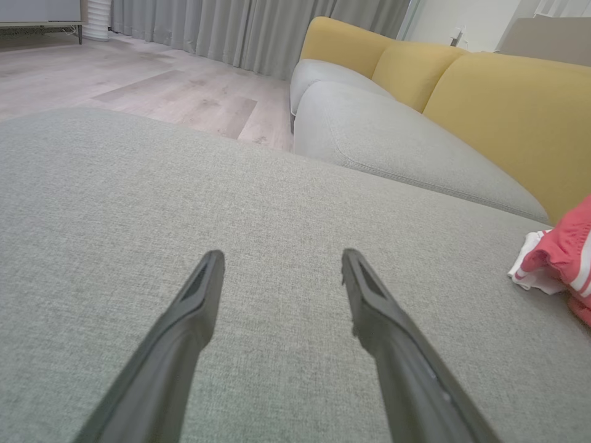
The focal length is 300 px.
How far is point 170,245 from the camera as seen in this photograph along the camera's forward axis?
194 millimetres

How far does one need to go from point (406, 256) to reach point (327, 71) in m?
1.91

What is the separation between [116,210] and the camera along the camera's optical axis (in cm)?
20.8

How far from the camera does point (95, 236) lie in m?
0.18

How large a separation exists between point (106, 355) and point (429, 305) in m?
0.20

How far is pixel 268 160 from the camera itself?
0.36 metres

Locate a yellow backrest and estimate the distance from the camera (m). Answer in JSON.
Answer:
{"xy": [551, 117], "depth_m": 0.835}

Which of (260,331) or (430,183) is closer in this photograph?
(260,331)

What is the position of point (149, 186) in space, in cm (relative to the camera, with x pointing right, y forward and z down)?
(-12.0, 24.3, -2.9)

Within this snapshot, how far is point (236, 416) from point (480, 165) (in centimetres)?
85.2

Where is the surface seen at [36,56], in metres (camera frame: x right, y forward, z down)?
(-1.558, 1.713, -1.000)

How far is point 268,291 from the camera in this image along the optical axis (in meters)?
0.18

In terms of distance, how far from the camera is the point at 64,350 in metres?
0.13

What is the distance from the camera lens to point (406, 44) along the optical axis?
2089mm

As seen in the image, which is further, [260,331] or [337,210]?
[337,210]

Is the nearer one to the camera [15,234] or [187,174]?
[15,234]

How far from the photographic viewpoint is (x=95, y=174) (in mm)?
241

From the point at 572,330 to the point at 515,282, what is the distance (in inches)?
2.05
